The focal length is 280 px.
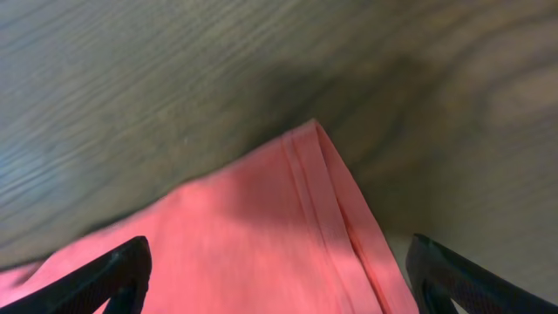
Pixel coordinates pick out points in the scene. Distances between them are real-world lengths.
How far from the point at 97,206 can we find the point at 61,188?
0.033 meters

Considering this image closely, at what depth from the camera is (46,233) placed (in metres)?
0.185

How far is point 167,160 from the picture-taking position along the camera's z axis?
17.1cm

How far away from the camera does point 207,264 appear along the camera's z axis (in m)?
0.154

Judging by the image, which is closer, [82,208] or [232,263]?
[232,263]

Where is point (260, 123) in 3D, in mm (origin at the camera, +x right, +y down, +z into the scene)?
(-9, -18, 159)

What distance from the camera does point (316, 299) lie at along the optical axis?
0.138 meters

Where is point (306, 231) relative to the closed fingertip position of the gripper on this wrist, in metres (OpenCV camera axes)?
(0.015, 0.004, 0.049)

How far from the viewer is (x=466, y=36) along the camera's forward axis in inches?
5.47

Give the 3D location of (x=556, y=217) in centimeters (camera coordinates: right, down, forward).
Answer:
(11.9, 2.6, 11.9)

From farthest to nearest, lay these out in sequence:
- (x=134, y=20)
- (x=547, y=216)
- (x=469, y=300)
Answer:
1. (x=134, y=20)
2. (x=547, y=216)
3. (x=469, y=300)

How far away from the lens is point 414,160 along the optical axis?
0.447ft

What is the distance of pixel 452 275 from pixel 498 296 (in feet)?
0.038

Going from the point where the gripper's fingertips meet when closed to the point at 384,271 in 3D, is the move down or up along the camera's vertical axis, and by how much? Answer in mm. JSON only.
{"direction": "down", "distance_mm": 20}

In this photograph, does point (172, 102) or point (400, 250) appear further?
point (172, 102)

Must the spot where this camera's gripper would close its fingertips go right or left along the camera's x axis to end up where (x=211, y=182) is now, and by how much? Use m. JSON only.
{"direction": "left", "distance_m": 0.037}

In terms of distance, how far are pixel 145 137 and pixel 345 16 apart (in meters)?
0.139

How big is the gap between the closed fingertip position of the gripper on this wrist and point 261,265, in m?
0.057

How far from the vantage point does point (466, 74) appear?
0.136 m

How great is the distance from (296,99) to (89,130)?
14.2 cm

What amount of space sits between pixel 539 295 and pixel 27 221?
0.946 ft

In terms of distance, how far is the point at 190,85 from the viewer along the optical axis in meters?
0.175

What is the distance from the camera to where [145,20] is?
0.192 m

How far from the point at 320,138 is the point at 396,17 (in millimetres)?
76

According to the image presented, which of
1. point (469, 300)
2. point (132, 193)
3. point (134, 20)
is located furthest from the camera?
point (134, 20)

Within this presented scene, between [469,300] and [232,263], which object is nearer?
[469,300]

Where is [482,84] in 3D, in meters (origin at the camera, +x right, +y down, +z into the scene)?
(0.099, -0.034, 0.134)
